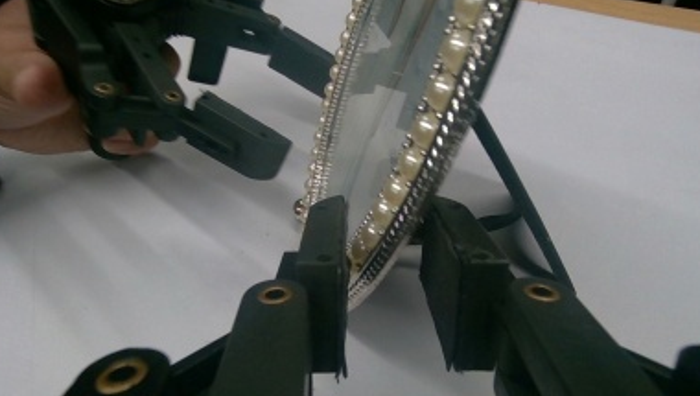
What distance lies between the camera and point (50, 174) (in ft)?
0.86

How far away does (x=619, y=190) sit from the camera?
8.39 inches

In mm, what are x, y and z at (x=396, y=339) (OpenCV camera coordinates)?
(20, 60, 167)

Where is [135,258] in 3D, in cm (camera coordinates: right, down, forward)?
(-11.2, 3.2, 20.8)

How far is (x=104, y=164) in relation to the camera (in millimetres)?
265

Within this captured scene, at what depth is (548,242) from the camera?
7.27 inches

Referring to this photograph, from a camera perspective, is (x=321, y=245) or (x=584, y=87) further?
(x=584, y=87)

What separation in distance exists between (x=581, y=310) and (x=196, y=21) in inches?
8.30

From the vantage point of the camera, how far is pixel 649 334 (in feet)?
0.52

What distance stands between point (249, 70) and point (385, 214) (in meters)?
0.28

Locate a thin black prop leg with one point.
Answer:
(516,194)

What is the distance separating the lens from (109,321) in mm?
184

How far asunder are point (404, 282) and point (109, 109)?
146 mm

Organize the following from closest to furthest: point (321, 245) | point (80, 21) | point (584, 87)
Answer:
point (321, 245) → point (80, 21) → point (584, 87)

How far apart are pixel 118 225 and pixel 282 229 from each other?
0.10 metres

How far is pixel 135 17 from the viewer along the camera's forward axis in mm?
178

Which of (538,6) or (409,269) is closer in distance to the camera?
(409,269)

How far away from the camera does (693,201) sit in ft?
0.67
